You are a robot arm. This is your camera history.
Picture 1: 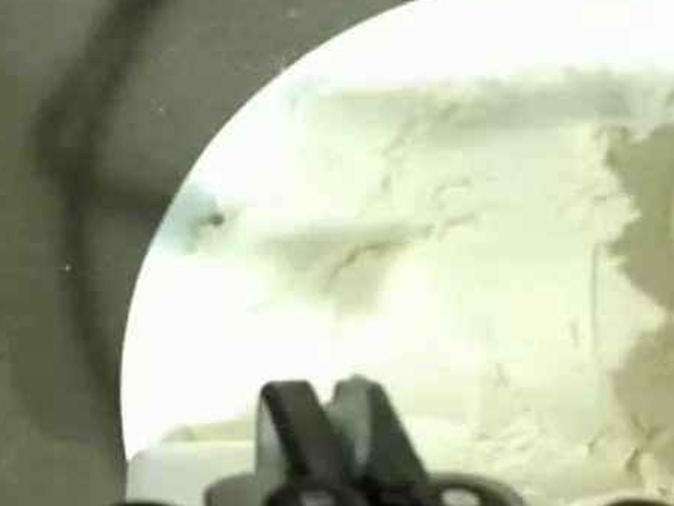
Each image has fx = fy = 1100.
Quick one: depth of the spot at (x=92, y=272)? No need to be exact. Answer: Around 30cm
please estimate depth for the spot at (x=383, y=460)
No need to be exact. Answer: Around 14cm
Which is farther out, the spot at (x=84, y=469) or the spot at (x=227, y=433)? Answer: The spot at (x=84, y=469)
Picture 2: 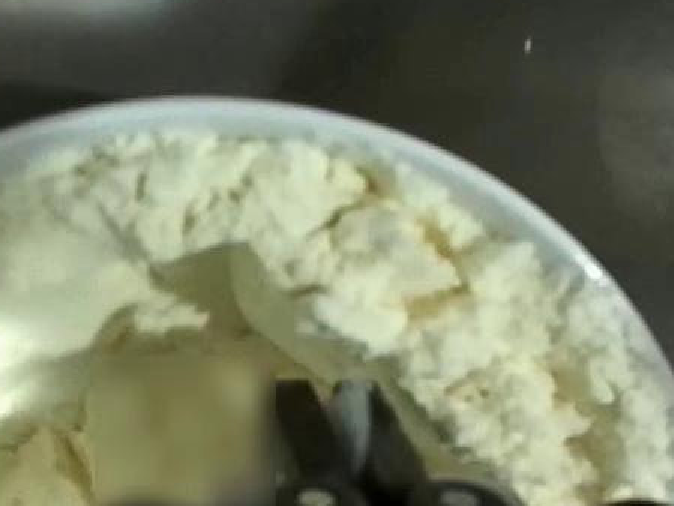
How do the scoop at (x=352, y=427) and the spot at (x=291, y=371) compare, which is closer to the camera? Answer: The scoop at (x=352, y=427)
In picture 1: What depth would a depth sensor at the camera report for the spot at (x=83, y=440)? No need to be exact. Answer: Around 31cm
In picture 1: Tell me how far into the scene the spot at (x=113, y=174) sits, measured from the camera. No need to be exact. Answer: Around 30cm
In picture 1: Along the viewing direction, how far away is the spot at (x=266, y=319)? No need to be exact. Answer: Around 21cm
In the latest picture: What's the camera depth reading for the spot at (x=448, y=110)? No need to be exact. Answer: Around 23cm
